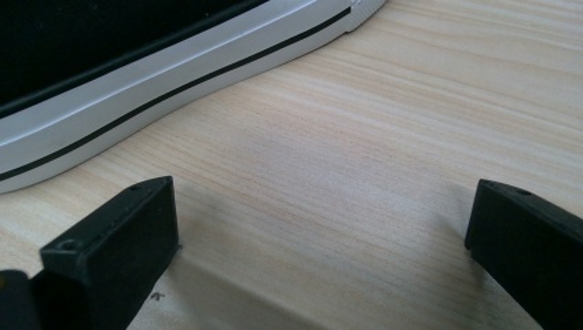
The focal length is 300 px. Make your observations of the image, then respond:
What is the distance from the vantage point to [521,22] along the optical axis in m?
0.145

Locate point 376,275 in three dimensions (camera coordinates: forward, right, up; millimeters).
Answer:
(94, 27, -35)

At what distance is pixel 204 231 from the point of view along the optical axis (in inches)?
3.98

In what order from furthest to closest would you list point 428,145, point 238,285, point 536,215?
point 428,145
point 238,285
point 536,215

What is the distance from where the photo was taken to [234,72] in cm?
12.4

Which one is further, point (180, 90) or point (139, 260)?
point (180, 90)

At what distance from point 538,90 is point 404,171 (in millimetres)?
74

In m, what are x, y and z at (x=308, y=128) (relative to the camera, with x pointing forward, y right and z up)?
(0.119, 0.007, 0.014)

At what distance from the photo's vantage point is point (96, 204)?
0.105m

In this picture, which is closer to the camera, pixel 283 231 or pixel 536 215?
pixel 536 215

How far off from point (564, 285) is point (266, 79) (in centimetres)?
11.4

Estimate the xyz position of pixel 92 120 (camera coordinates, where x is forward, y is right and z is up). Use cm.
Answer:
(10.5, -7.0, 1.6)

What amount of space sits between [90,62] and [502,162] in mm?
150

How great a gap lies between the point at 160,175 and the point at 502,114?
138 millimetres

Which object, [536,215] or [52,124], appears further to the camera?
[52,124]

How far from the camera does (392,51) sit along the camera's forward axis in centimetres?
13.7

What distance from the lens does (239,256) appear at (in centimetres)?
9.8

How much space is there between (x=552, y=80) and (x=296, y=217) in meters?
0.127

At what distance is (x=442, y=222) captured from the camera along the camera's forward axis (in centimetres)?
10.2

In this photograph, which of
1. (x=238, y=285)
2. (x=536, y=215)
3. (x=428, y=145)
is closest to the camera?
(x=536, y=215)

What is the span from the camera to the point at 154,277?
0.072 m

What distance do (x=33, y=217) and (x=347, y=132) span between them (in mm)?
117

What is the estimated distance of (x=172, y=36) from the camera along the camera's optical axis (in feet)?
0.340
